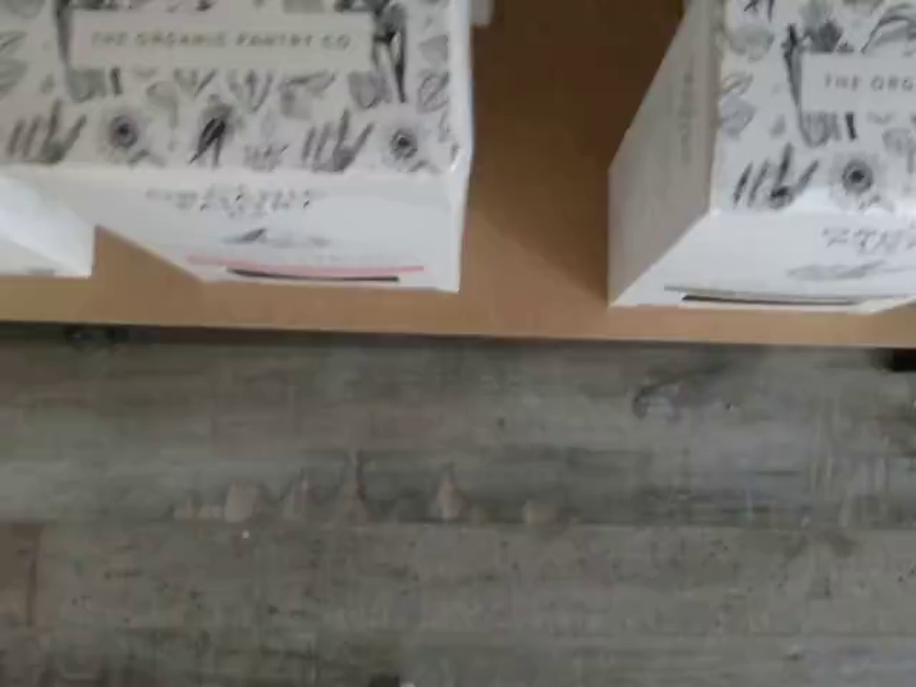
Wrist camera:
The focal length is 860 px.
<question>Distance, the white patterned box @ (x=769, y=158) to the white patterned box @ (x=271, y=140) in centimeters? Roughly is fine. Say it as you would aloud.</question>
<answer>thirteen centimetres</answer>
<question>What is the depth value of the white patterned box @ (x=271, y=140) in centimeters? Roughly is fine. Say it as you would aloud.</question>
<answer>twenty-two centimetres</answer>
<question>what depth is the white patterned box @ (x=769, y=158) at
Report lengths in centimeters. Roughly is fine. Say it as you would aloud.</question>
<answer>twenty-two centimetres</answer>
